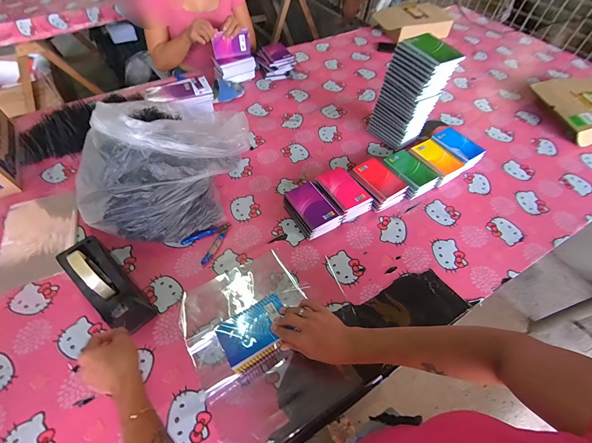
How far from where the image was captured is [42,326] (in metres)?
0.581

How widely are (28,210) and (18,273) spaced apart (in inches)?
9.80

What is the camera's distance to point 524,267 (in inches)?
27.18

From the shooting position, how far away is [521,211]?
79.7 centimetres

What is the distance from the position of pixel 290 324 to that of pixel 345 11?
2630mm

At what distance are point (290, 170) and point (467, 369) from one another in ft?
2.062

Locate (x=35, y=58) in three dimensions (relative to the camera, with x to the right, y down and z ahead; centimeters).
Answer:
(-176.5, -110.1, 193.1)

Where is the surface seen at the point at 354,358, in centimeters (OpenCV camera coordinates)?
(9.3, 21.8, 45.6)

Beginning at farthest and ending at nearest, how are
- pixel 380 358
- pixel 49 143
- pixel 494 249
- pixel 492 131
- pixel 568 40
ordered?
pixel 568 40
pixel 492 131
pixel 49 143
pixel 494 249
pixel 380 358

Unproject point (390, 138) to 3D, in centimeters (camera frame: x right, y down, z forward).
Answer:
(29.7, -26.2, 90.0)

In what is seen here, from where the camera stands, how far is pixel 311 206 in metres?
0.696

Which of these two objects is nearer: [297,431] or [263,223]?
[297,431]

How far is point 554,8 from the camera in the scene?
1.519m

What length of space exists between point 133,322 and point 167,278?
0.129 metres

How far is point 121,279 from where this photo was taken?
56.4 centimetres

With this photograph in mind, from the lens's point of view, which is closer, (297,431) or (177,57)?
(297,431)

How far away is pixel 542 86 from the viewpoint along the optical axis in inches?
46.66

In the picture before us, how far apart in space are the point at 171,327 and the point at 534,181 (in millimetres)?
1089

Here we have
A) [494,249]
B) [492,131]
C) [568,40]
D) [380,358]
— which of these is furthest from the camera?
[568,40]

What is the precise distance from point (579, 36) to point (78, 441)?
8.573ft

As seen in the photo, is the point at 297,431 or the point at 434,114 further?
the point at 434,114

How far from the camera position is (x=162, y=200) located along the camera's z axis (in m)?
0.626

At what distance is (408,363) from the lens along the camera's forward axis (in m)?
0.439
